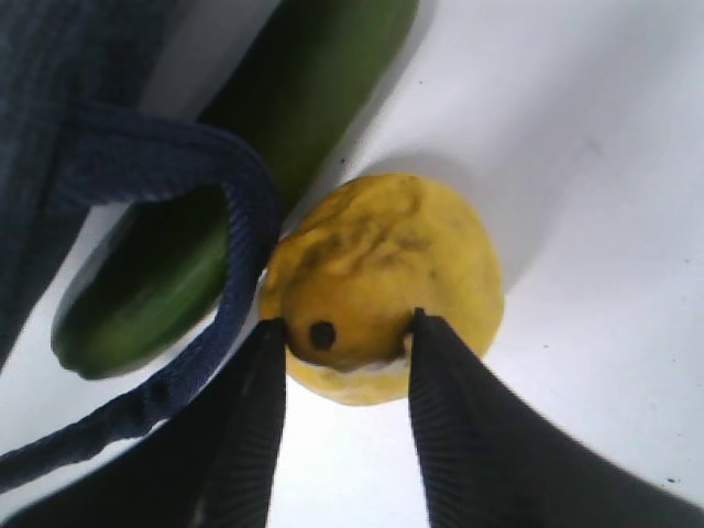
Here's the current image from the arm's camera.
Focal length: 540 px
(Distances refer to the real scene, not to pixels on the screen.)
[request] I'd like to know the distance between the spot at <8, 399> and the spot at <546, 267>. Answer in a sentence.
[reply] The actual distance between the spot at <8, 399> and the spot at <546, 267> is close to 22.0 centimetres.
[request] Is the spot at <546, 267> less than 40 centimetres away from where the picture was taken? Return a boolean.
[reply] True
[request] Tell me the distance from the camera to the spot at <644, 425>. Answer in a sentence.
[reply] The spot at <644, 425> is at a depth of 18.5 centimetres.
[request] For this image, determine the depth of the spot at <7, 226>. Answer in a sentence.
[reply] From the lens, the spot at <7, 226> is about 7.3 centimetres away.
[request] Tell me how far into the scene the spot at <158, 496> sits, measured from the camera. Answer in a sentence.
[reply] The spot at <158, 496> lies at roughly 6.0 centimetres from the camera.
